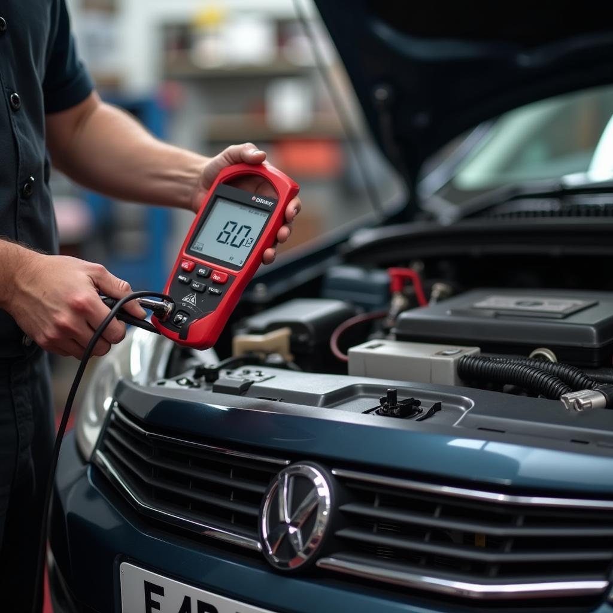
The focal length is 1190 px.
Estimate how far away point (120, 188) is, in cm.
212.5
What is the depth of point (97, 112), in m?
2.16
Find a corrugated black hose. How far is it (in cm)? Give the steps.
Location: (557, 371)
Edge pixels: (481, 356), (597, 384)
Apparent size = sqrt((597 - 481)^2 + (384 - 356)^2) = 119 px
True size: about 17.3 cm
Distance from the camera = focal length * true size / apparent size = 1190 * 17.3 / 119 = 173.0 cm
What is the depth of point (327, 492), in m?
1.53
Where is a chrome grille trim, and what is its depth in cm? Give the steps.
Location: (464, 586)
Edge pixels: (316, 564), (598, 593)
Apparent size = sqrt((598 - 316)^2 + (593 - 564)^2) = 283 px
True size: about 34.4 cm
Distance from the camera = focal length * true size / apparent size = 1190 * 34.4 / 283 = 144.7 cm
